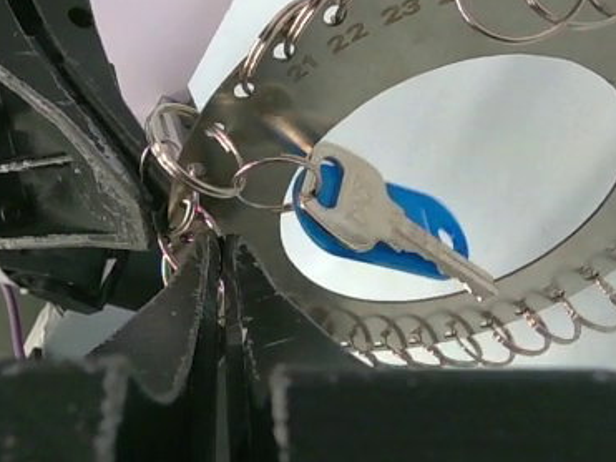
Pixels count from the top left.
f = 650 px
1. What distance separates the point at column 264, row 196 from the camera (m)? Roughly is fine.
The depth is 0.16m.
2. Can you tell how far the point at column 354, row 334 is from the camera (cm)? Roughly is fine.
Maybe 20cm.
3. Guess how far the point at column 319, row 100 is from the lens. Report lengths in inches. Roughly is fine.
Close to 6in.
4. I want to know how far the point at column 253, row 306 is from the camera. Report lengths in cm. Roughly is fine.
Roughly 10cm from the viewpoint.
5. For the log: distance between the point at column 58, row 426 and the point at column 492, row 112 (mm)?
About 317mm, straight-line.
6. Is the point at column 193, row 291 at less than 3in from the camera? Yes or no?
No.
